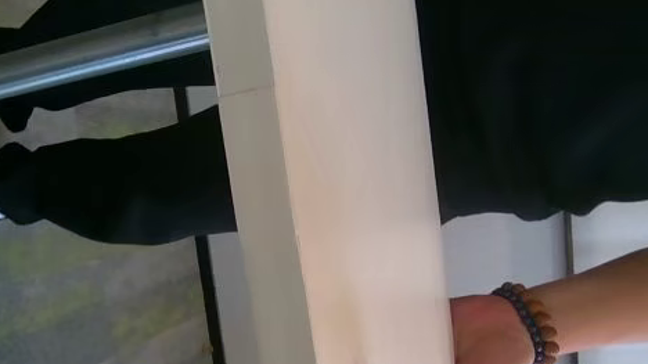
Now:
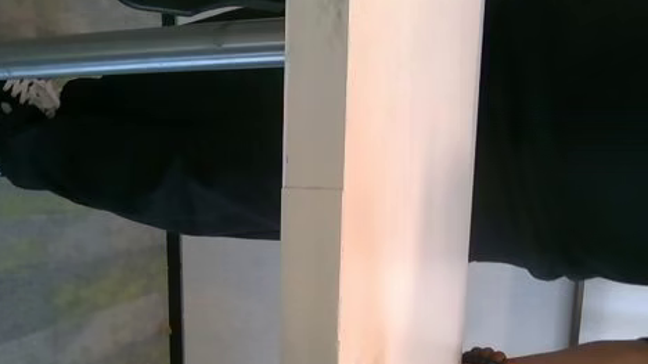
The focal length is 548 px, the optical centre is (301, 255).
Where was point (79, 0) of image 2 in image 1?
hidden
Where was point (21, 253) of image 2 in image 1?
[84, 295]
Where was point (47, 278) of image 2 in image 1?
[107, 314]
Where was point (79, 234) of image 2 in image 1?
[127, 272]
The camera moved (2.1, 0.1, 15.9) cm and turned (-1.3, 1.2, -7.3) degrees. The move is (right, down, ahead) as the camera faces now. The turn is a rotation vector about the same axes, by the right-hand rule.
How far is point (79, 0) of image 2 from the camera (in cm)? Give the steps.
In image 1: hidden, so can't triangulate
Depth by eye ≈ 109.9 cm
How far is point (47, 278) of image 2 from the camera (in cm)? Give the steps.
In image 1: (107, 314)
Lens distortion: small
Corrected for the turn = (107, 314) rotated by (1.3, -1.2, 7.3) degrees = (89, 276)
Shift in x = 89 − 47 = 42 px
Pixels from centre = 89 − 301 = -212 px
Depth = (focal length × move right − pixels from centre × move ahead) ÷ shift = (548 × 2.1 − (-212) × 15.9) ÷ 42 = (1150.8 − (-3370.8)) ÷ 42 = 4521.6 ÷ 42 = 107.7 cm
